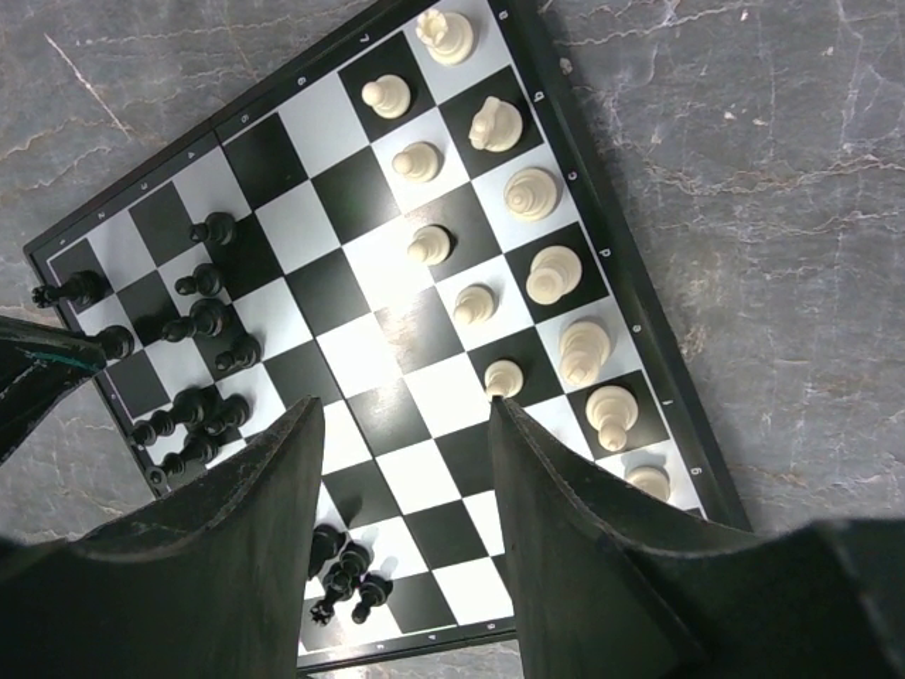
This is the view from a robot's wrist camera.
<question>If you ran np.fliplr on the photo, which side would the black pawn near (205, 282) appear on, right or left?
A) left B) right</question>
<answer>B) right</answer>
<question>As the wrist camera sees it, which direction, right or left, takes the gripper away from contact with the black pawn?
A) right B) left</question>
<answer>A) right</answer>
